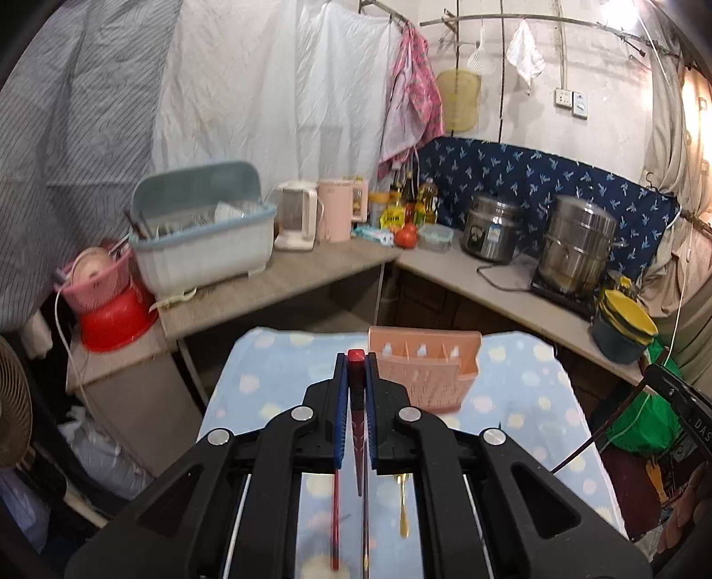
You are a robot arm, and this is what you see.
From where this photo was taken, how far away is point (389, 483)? 13.1 in
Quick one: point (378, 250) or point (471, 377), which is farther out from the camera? point (378, 250)
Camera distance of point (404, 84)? 44.0 in
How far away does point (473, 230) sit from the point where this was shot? 41.1 in
